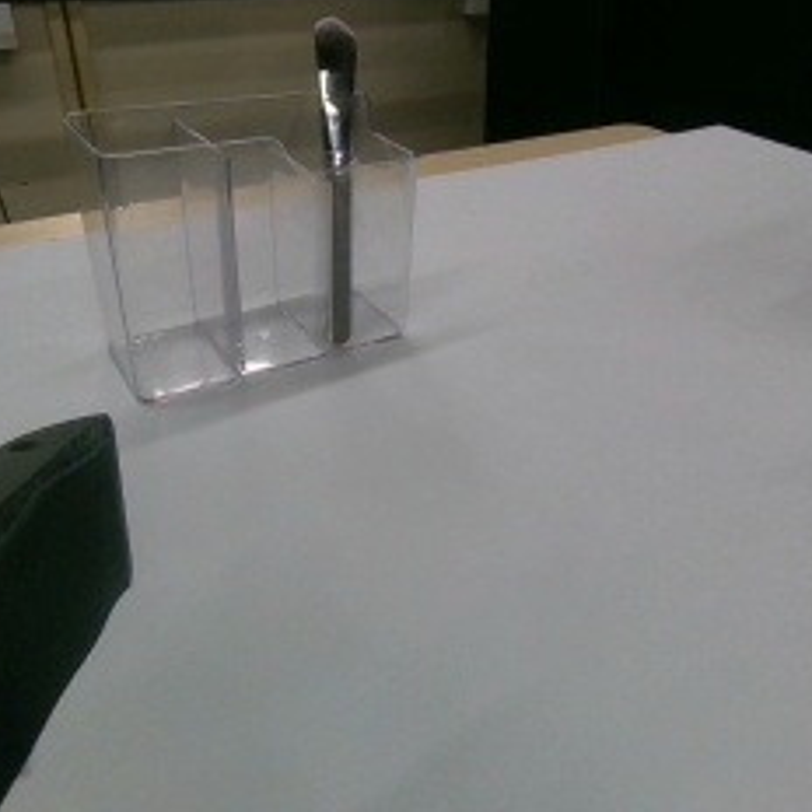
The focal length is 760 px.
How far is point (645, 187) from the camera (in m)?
0.56
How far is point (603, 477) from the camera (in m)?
0.28
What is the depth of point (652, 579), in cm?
24.0
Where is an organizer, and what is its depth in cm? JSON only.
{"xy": [243, 250], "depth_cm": 29.0}
